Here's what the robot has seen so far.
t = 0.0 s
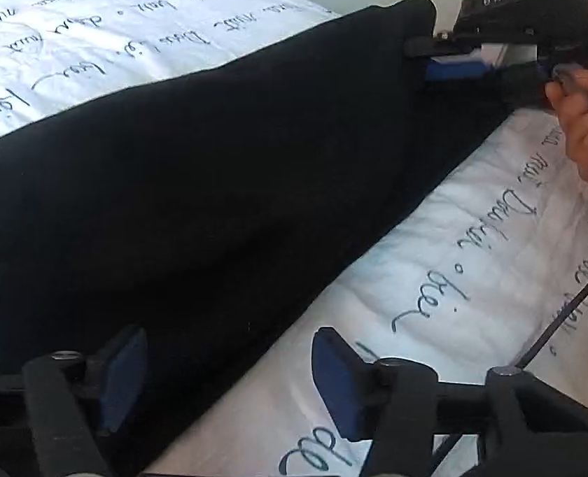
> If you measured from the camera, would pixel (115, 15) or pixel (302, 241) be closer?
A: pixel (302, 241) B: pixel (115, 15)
A
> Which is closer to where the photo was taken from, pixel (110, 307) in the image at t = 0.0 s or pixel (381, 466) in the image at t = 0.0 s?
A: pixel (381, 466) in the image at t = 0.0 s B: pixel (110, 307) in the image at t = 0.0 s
A
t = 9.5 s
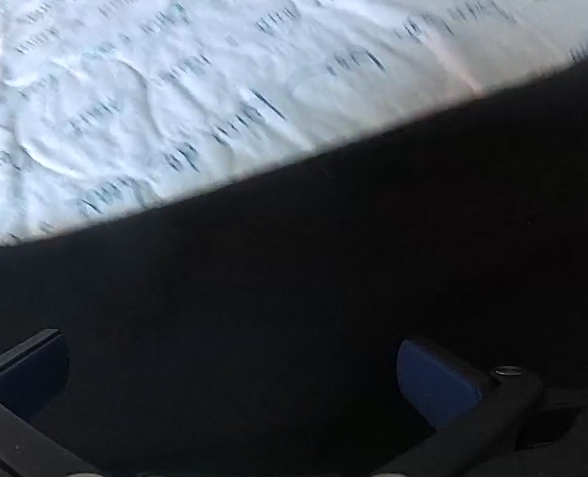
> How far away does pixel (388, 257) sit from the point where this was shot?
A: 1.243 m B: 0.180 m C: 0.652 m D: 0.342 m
B
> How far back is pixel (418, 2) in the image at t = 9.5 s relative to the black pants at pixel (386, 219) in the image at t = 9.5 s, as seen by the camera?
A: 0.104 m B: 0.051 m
A
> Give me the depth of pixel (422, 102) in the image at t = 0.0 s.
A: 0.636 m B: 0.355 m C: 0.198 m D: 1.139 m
B
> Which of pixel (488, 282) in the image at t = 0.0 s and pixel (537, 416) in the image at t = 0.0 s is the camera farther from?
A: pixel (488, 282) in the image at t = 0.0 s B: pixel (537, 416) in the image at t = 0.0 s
A
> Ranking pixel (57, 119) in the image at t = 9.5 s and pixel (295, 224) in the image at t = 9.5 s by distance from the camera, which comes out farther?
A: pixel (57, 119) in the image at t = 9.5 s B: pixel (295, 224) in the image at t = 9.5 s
A
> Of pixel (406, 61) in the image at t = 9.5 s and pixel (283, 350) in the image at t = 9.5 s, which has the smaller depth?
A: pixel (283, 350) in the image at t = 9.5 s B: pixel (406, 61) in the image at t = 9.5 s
A
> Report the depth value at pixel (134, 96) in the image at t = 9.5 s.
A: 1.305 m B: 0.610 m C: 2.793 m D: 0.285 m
D
